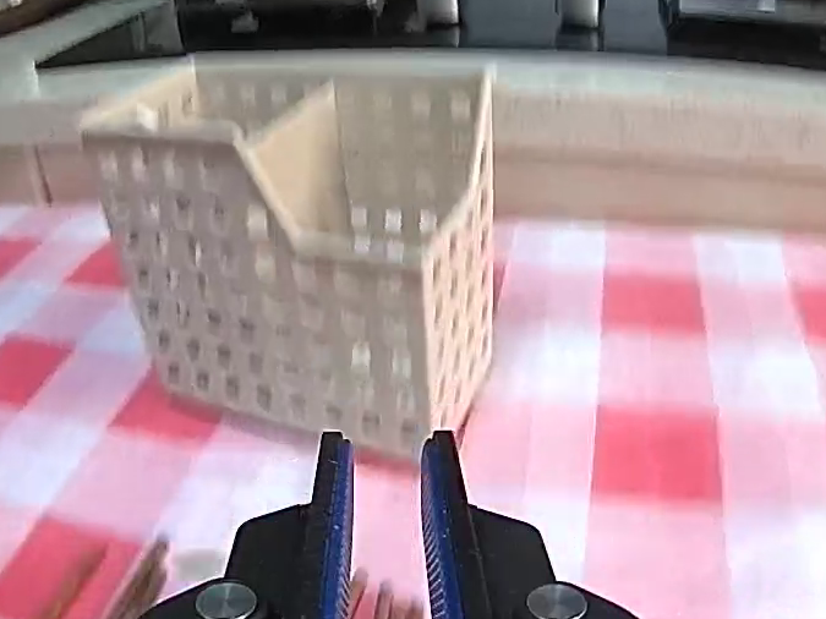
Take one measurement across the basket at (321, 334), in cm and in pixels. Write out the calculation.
Actual size ≈ 15.2 cm
Opposite edges: (282, 423), (290, 74)
Size in pixels = √((290 − 282)² + (423 − 74)²) = 349 px
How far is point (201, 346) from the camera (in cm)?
32.1
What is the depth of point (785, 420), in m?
0.304
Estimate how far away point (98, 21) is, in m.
0.780
